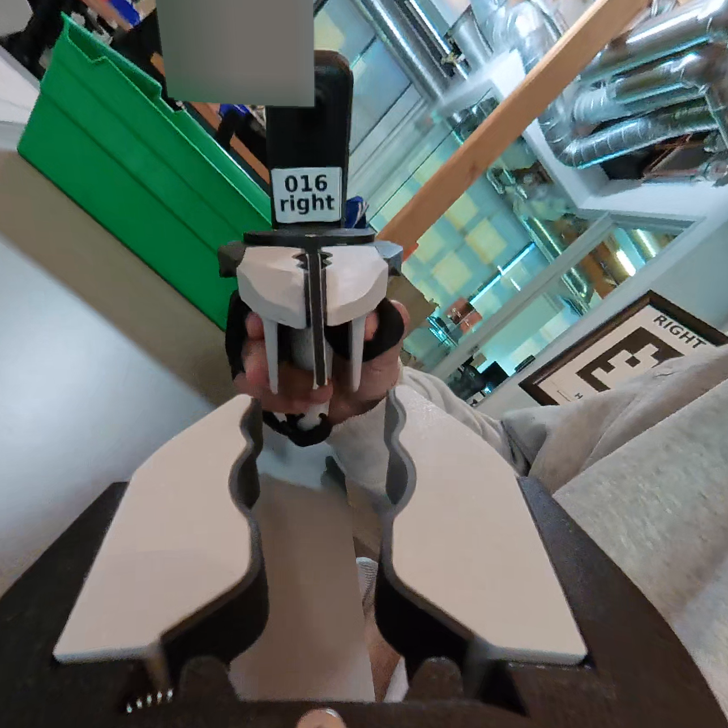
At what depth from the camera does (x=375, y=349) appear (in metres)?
0.226

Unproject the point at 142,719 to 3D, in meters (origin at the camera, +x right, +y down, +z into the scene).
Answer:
(-0.025, 0.040, 0.044)

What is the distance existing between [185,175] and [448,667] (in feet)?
1.311

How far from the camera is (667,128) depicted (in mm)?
3259

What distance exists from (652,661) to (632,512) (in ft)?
0.791

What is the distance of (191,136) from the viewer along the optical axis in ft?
1.798

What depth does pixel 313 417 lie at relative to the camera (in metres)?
0.276

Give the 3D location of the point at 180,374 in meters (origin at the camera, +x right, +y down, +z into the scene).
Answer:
(-0.127, 0.011, 0.303)

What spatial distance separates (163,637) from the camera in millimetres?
57

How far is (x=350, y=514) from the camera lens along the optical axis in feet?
1.135

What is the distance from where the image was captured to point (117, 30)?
3.515 meters

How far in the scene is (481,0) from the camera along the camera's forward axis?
167.62 inches
